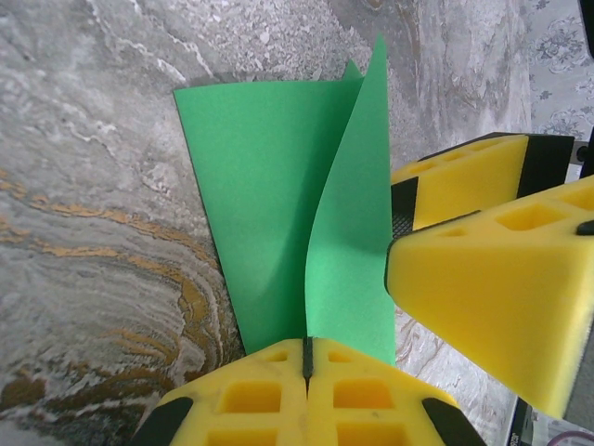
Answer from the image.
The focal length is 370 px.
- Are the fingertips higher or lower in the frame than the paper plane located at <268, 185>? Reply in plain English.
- In the frame, the fingertips appear lower than the paper plane located at <268, 185>.
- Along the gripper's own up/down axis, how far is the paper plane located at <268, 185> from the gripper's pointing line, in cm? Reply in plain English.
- For the arm to point straight at the paper plane located at <268, 185>, its up/down shift in the gripper's own frame is 4.1cm up.
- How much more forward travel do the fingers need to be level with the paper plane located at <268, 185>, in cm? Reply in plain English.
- The along-axis distance from the fingertips to the paper plane located at <268, 185> works out to 1.7cm.
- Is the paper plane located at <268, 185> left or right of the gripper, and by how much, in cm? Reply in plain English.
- Centering the tool tip on the paper plane located at <268, 185> calls for a sideways translation of 1.0cm to the left.
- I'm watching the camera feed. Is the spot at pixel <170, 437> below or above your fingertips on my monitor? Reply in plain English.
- In the image, the spot at pixel <170, 437> is below the fingertips.
